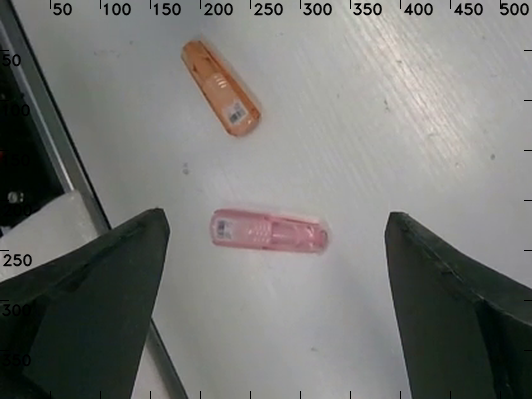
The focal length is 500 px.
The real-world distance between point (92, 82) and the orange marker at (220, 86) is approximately 130mm.
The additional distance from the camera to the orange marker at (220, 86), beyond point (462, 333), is 286mm.
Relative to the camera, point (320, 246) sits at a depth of 349mm.
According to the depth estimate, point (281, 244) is 355mm from the camera.
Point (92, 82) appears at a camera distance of 426mm.
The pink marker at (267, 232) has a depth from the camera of 357mm.
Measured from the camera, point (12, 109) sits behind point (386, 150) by 107mm.
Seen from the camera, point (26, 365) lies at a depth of 77mm.
